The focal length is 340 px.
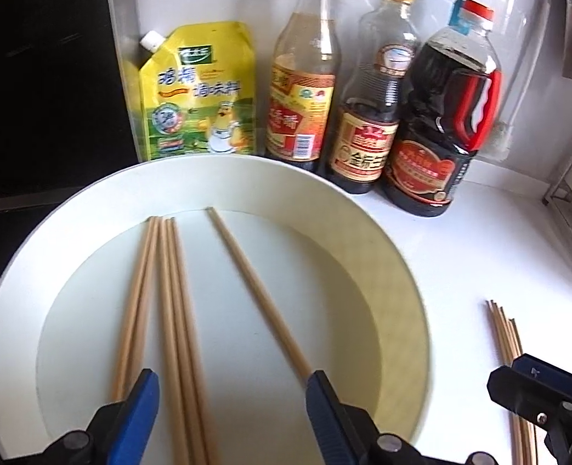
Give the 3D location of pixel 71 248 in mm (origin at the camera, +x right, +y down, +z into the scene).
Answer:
(-176, 7, 236)

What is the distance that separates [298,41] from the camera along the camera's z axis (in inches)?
11.04

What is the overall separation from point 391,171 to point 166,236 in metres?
0.264

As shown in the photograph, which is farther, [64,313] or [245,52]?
[245,52]

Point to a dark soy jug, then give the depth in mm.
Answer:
(442,133), 320 mm

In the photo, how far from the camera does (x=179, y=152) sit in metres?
0.367

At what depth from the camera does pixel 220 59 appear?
1.081ft

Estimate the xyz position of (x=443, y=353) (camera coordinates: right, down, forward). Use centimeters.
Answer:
(14.8, 10.2, 26.9)

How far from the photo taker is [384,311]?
9.52 inches

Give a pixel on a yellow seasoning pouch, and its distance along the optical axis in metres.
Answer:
(201,89), 0.344 metres

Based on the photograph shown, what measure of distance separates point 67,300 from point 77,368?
0.206 ft

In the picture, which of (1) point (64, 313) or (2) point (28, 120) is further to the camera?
(2) point (28, 120)

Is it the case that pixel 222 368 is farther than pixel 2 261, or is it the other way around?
pixel 2 261

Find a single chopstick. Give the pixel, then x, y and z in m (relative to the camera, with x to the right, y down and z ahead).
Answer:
[261,292], at (-0.018, 0.045, 0.252)

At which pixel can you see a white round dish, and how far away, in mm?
(15, 308), 174 mm

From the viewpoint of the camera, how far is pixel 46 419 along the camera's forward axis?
15.8 cm

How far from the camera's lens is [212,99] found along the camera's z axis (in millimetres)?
348

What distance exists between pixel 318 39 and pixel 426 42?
118 millimetres

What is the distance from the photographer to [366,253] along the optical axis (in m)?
0.259

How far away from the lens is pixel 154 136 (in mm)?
357

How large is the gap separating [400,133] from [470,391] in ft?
0.886
